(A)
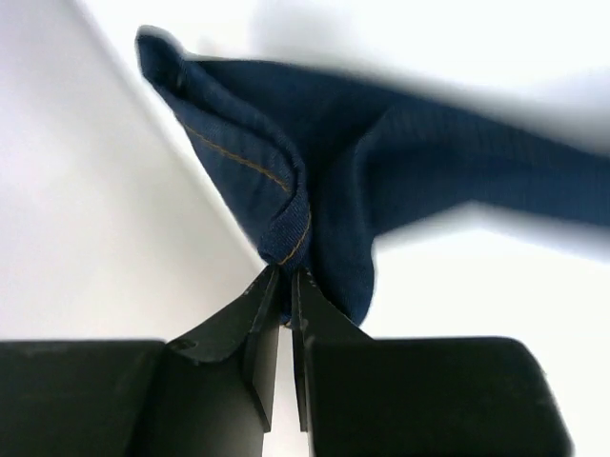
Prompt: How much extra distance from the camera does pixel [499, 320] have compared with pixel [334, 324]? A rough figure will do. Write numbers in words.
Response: Thirteen centimetres.

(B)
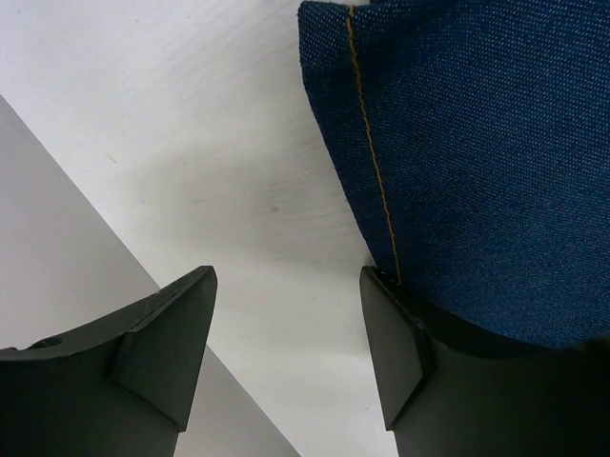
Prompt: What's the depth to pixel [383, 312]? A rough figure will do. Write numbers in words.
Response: Eleven centimetres.

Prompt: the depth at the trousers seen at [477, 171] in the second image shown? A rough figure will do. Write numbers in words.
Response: Ten centimetres.

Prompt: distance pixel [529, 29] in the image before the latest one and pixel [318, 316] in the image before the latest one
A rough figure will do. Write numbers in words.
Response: Twelve centimetres.

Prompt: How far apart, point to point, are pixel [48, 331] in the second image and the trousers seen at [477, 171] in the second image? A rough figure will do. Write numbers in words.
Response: Twenty-eight centimetres.

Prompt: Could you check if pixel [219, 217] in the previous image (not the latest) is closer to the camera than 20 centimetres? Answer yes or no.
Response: No.

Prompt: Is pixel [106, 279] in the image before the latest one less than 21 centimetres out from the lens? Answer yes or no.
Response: No.

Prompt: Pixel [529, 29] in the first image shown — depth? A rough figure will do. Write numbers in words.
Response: Thirteen centimetres.

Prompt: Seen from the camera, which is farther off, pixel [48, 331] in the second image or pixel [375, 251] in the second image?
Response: Pixel [48, 331] in the second image.

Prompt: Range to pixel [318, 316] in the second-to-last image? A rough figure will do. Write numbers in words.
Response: Nine centimetres.

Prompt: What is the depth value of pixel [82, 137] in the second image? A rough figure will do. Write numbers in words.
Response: Sixteen centimetres.

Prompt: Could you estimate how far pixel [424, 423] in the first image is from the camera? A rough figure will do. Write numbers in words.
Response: Three centimetres.

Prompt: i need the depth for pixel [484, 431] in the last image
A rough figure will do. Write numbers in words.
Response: Six centimetres.

